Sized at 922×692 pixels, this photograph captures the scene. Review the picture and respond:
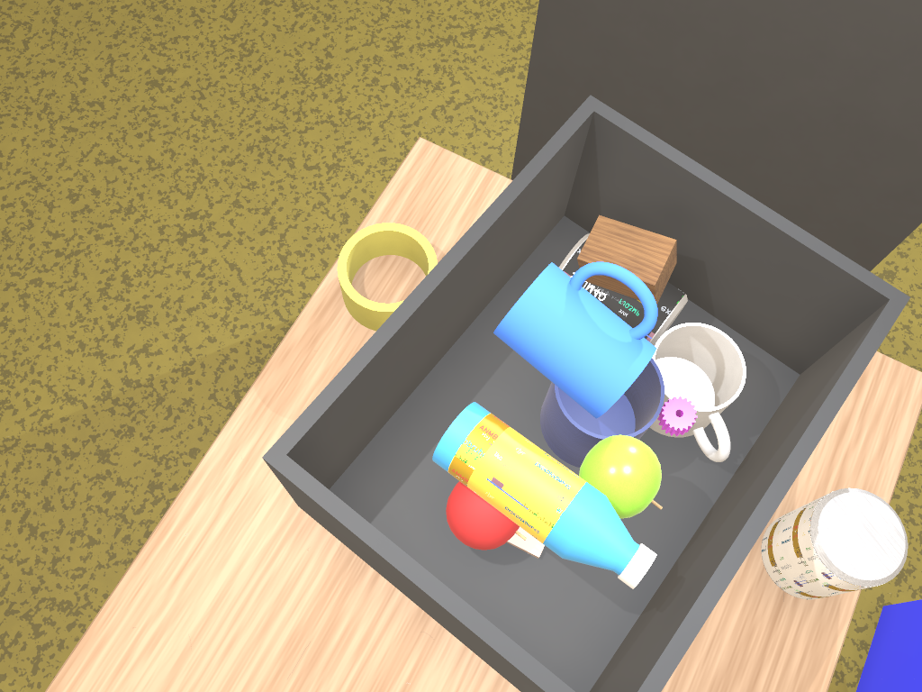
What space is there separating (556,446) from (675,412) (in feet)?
0.37

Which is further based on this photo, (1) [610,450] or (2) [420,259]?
(2) [420,259]

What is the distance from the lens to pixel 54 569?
140.9 centimetres

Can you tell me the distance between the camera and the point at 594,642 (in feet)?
2.27

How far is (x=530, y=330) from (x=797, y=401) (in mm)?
255

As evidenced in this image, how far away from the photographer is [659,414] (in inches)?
27.03

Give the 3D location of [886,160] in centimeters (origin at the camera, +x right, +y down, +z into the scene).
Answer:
(54.0, -23.5, 105.2)

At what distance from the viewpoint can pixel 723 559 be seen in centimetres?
55.7

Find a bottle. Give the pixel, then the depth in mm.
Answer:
(539, 494), 584 mm

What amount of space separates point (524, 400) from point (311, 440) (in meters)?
0.24

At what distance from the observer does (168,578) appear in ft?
2.31

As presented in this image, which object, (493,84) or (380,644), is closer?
(380,644)

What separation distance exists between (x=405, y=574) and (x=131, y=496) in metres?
1.07

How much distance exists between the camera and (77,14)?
186.0 centimetres

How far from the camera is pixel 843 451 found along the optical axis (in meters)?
0.77

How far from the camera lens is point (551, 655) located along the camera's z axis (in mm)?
687

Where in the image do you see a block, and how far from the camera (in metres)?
(629, 254), 0.697 metres

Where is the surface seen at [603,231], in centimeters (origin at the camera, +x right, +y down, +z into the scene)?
(12.2, -9.8, 71.1)
